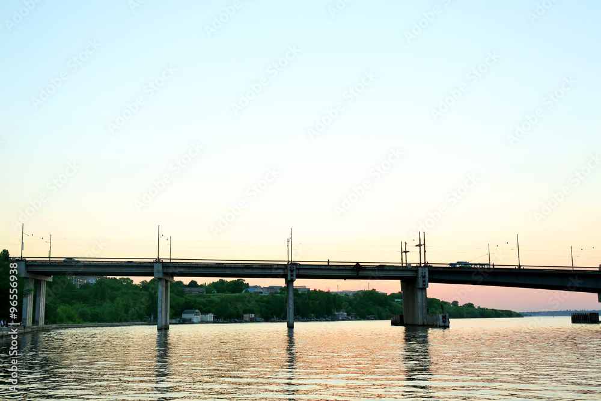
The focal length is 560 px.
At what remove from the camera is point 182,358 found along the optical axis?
144 feet

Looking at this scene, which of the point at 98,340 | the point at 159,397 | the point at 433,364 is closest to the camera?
the point at 159,397

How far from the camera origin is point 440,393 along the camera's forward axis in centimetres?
2362

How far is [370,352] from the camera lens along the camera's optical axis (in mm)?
49312

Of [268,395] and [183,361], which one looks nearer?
[268,395]

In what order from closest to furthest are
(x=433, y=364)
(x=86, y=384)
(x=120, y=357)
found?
(x=86, y=384) < (x=433, y=364) < (x=120, y=357)

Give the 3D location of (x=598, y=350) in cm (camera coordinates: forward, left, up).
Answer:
(4831, -2549, -1281)

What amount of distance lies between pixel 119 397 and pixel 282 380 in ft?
27.9

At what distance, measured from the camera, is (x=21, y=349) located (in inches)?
2162

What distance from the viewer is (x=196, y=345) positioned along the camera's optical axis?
64250 mm

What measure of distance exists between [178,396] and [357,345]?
1538 inches

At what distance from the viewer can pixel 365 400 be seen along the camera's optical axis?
73.0ft

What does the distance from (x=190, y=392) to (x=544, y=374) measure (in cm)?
1853

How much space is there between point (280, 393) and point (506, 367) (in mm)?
16981

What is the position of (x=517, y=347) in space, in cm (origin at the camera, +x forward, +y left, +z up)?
(5322, -2048, -1388)

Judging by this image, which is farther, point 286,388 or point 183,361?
point 183,361

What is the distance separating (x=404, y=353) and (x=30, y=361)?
2900 cm

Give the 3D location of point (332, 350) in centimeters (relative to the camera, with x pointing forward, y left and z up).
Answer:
(5194, -296, -1382)

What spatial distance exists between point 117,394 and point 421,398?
12.7 m

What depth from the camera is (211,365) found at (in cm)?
3762

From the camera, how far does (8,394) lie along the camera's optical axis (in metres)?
24.3

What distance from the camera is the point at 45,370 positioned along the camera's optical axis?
1359 inches

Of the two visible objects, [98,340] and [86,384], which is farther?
[98,340]
